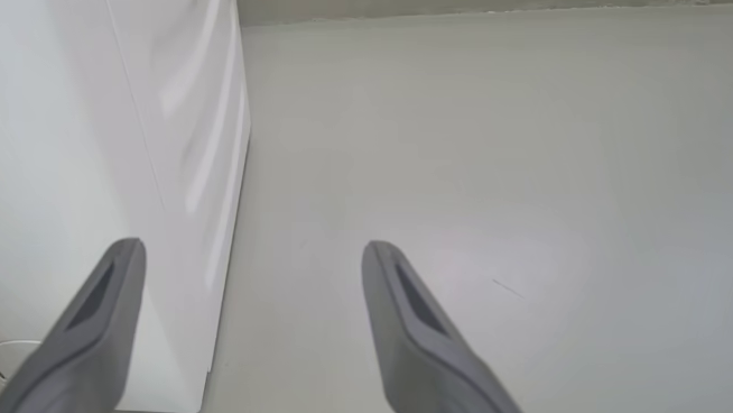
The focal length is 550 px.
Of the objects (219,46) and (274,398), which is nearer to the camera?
(274,398)

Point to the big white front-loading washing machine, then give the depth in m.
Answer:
(1,43), 0.210 m

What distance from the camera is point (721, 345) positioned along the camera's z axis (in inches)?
21.72

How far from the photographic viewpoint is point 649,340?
0.551m

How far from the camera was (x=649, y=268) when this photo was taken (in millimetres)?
616

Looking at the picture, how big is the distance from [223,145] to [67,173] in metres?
0.307

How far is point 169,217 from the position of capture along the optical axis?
0.367m

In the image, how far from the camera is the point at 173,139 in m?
0.381

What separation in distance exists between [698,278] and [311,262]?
1.229ft

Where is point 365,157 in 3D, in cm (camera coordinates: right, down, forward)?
(-0.4, -6.5, 75.2)

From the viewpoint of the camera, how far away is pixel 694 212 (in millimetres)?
681

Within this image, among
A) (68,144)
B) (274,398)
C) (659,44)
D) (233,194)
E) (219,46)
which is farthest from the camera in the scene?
(659,44)

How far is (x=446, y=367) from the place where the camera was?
0.264 feet

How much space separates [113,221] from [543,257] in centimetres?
46.6

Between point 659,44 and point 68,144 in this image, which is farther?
point 659,44

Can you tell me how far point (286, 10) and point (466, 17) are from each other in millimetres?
329

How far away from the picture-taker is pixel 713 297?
1.936 feet

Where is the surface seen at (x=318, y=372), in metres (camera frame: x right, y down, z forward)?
(-0.044, 0.151, 0.510)
